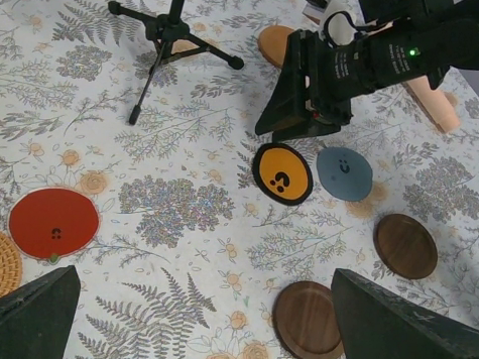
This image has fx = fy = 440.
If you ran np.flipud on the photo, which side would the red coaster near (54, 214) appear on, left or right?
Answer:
left
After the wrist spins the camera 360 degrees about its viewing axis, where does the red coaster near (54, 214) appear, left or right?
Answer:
left
